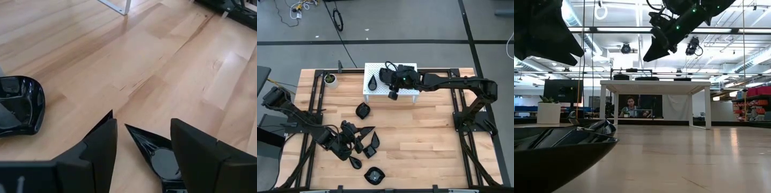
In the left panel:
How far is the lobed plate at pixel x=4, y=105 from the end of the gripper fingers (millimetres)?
roughly 204 millimetres
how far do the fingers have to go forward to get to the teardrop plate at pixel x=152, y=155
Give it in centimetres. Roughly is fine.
roughly 9 centimetres
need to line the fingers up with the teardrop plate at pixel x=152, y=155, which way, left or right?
right
